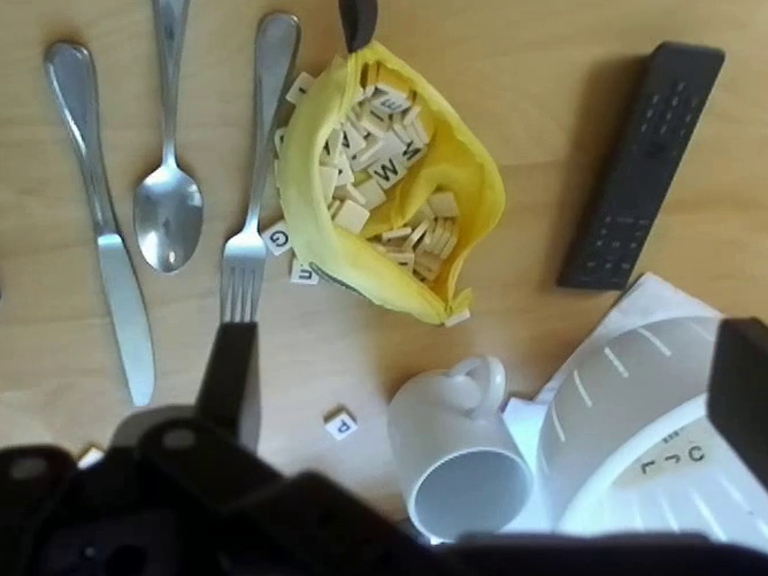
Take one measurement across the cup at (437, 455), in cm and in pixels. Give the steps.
Physical size: about 7.8 cm
Endpoints: (395, 466), (512, 437)
Size in pixels = sqrt((512 - 395)^2 + (466 - 437)^2) = 121 px
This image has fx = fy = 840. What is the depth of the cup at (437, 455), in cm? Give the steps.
Distance from the camera = focal length * physical size / size in pixels = 840 * 7.8 / 121 = 54.1 cm
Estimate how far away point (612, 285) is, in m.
0.59
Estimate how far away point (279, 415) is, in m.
0.61
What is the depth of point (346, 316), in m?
0.58
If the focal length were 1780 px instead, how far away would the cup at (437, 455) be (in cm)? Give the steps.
Distance from the camera = focal length * physical size / size in pixels = 1780 * 7.8 / 121 = 114.7 cm
